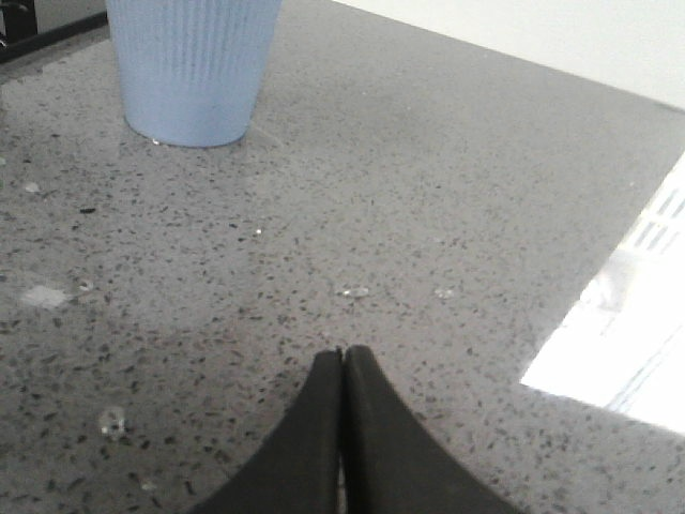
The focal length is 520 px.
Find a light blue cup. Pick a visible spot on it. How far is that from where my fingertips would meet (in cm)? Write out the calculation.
Where the fingertips would meet: at (349, 388), depth ≈ 11.7 cm
Light blue cup: at (191, 56), depth ≈ 20.3 cm
Ahead = object depth - fingertip depth = 20.3 - 11.7 = 8.6 cm
Right of the fingertips ≈ -6.1 cm
Down from the fingertips ≈ -10.5 cm
Straight-line distance = sqrt(ahead^2 + right^2 + down^2) = sqrt(8.6^2 + (-6.1)^2 + (-10.5)^2) = 14.9 cm
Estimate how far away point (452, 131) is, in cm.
32.6
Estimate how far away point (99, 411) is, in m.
0.130
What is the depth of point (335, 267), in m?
0.196
